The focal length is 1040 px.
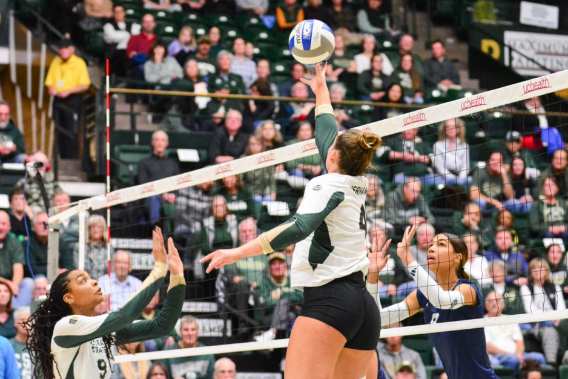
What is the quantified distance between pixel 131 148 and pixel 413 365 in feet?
17.6

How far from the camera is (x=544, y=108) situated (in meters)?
18.0

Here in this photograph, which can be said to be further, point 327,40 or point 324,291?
point 327,40

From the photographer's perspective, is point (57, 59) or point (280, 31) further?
point (280, 31)

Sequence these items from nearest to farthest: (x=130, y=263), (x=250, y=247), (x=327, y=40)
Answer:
(x=250, y=247) < (x=327, y=40) < (x=130, y=263)

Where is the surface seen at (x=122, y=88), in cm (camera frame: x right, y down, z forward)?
(-237, -148, 1532)

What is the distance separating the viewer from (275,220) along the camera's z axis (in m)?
12.5

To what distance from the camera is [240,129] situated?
15071mm

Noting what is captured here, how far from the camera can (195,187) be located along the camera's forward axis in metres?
13.6

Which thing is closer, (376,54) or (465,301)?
(465,301)

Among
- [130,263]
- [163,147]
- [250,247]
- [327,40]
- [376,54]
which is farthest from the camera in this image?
[376,54]

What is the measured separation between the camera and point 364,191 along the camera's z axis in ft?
19.3

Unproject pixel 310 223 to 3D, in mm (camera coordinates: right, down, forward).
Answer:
(138, 180, 5475)

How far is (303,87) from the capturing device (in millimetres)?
15915

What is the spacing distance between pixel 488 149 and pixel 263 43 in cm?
444

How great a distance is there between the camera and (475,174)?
48.3 ft

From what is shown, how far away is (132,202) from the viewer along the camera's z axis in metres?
13.3

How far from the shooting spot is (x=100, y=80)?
53.0 ft

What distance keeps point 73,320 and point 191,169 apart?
8.62m

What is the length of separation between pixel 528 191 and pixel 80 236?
322 inches

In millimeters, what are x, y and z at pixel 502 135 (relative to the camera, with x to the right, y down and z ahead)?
(3652, -894, 17381)

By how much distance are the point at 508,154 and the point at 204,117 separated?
457 cm

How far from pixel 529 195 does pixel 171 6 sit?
7.09 meters
